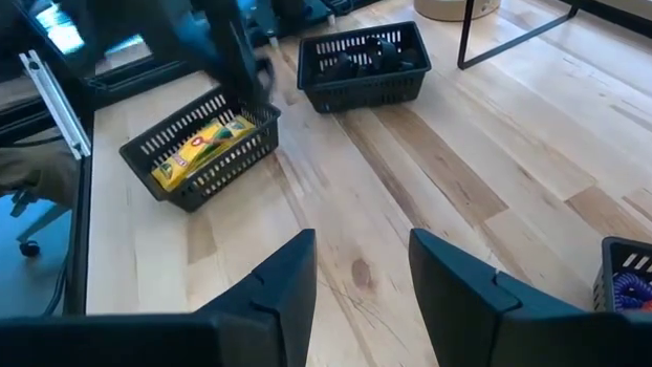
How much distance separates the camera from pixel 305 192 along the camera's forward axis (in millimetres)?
370

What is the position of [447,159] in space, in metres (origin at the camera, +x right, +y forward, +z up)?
(0.131, 0.361, 0.025)

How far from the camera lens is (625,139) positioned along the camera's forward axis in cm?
33.2

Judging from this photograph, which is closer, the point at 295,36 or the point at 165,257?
the point at 165,257

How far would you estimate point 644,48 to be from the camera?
1.331ft

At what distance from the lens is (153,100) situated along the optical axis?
0.536 m

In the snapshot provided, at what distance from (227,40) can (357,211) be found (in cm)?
19.3

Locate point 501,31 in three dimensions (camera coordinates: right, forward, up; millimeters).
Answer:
(255, 480, 220)

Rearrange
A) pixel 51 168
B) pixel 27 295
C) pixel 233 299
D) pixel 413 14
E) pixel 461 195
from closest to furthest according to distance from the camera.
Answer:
pixel 233 299 → pixel 461 195 → pixel 413 14 → pixel 51 168 → pixel 27 295

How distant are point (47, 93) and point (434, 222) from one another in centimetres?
52.7

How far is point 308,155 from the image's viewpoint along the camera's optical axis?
0.402 m

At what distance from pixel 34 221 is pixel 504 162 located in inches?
75.98

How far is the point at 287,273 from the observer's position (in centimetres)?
7.3

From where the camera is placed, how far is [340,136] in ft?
1.354

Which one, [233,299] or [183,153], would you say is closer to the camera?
[233,299]

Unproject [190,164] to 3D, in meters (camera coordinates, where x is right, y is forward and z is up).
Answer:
(-0.148, 0.375, 0.021)

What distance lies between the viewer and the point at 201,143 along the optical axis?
389 millimetres

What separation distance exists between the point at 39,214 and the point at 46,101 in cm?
146.0

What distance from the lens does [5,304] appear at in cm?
136.4

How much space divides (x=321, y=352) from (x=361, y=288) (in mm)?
60

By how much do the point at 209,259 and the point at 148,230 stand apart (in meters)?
0.091

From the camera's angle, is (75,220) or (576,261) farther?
(75,220)

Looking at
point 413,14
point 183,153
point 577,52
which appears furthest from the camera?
point 413,14
